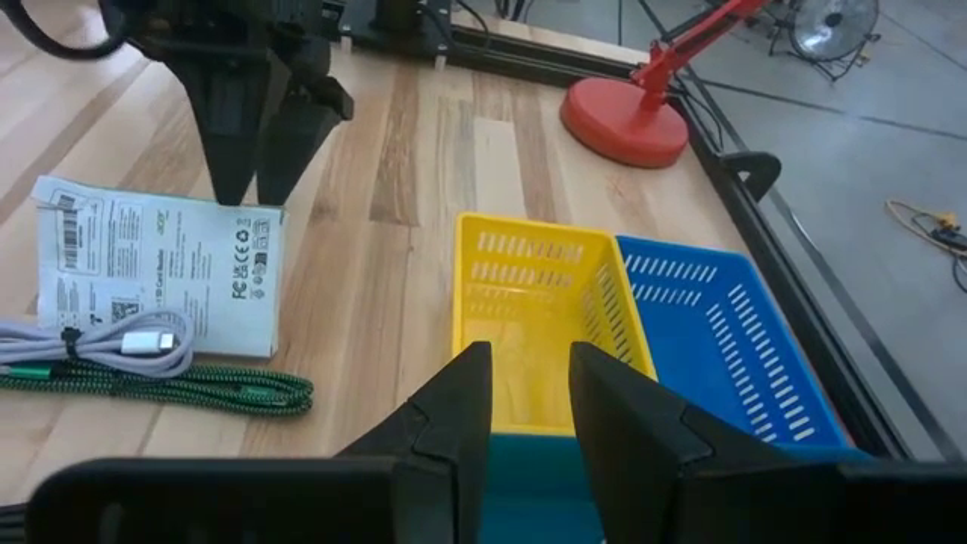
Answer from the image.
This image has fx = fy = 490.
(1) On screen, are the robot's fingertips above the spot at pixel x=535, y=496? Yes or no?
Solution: Yes.
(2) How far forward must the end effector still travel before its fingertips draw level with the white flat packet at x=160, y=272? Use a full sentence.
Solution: Projected onto the approach axis, the distance from the fingertips to the white flat packet at x=160, y=272 comes to 14.5 cm.
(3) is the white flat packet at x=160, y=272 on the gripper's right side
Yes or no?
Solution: no
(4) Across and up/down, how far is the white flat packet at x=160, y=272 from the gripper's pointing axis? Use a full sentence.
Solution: It's 18.1 cm left and 3.4 cm down in the gripper's frame.
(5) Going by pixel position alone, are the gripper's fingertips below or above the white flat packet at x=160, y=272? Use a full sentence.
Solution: The gripper's fingertips appear below the white flat packet at x=160, y=272 in the shot.
